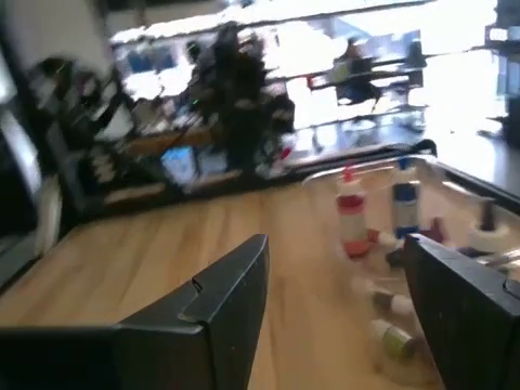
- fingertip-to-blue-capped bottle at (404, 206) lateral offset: 10.6 centimetres to the right
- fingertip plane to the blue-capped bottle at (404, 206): 31.4 centimetres
